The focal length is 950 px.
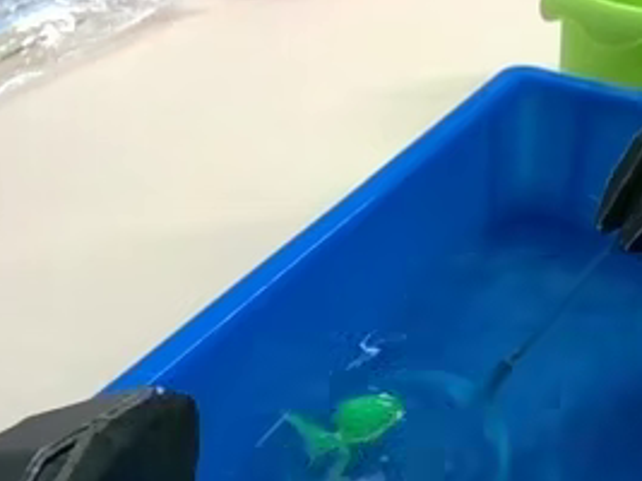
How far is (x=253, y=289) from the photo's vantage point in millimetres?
285

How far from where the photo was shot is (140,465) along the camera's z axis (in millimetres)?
82

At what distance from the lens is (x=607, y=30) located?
44.2 centimetres

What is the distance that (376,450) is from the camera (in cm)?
30.8

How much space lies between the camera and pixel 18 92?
0.67 metres

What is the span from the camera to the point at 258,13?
775 mm

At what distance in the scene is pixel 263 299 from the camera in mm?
285

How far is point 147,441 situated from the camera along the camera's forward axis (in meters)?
0.08
